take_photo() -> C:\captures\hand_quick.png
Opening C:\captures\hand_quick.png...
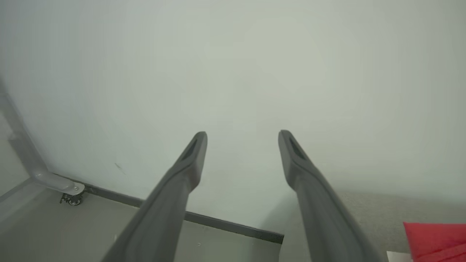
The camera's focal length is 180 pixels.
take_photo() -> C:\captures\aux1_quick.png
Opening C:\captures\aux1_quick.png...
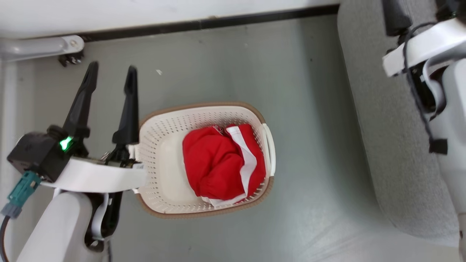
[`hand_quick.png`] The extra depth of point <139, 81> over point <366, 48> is 0.123 m.
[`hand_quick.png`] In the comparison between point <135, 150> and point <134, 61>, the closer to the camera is point <134, 61>.
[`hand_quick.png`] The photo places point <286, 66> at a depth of 0.302 m.
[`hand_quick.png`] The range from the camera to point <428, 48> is 0.241 m.
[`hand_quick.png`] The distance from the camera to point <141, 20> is 0.321 m.
